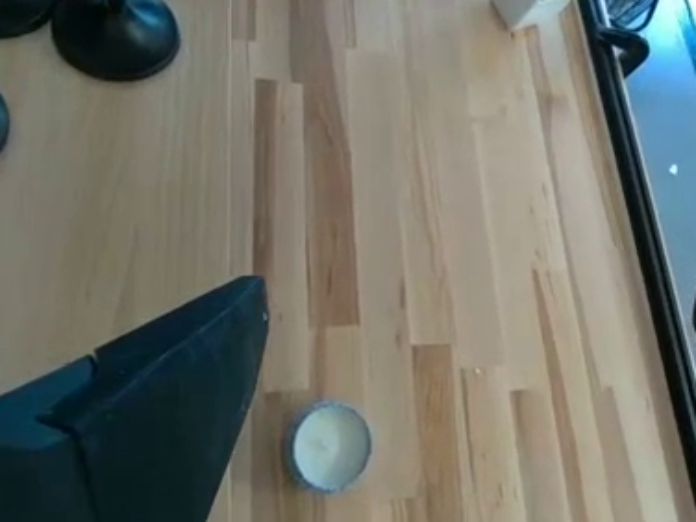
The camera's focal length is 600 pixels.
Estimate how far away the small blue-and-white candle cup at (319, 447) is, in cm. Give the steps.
Actual size ≈ 6.1 cm
Endpoints: (287, 447), (371, 447)
Size in the image = 371 − 287 = 84 px
Depth = focal length × actual size / size in the image = 600 × 6.1 / 84 = 43.6 cm
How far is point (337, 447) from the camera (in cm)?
43.9
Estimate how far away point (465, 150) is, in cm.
62.3
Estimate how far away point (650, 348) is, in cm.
61.9
